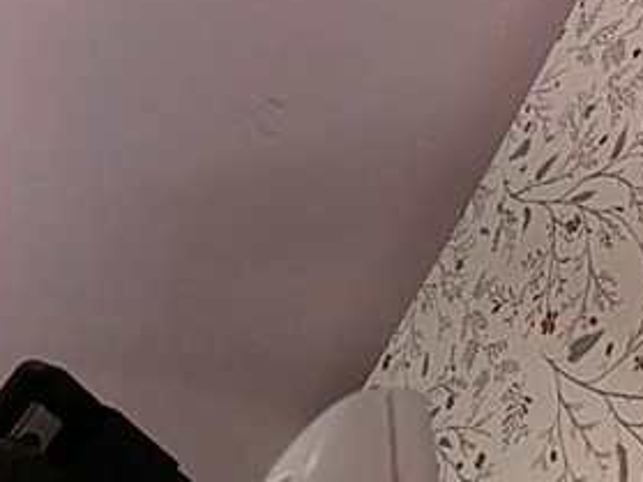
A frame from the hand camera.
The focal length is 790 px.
**How far into the scene is pixel (x=137, y=390), counting from the camera?
[1] 1336 mm
[2] 798 mm**
[2] 798 mm

**Determine the distance from pixel (x=137, y=390) to pixel (x=392, y=328).
[1] 565 mm
[2] 2390 mm
[3] 275 mm
[4] 1162 mm**
[3] 275 mm

**Tell me how far into the scene pixel (x=58, y=310) sits, measured from the camera.
[1] 763 mm
[2] 420 mm**
[1] 763 mm

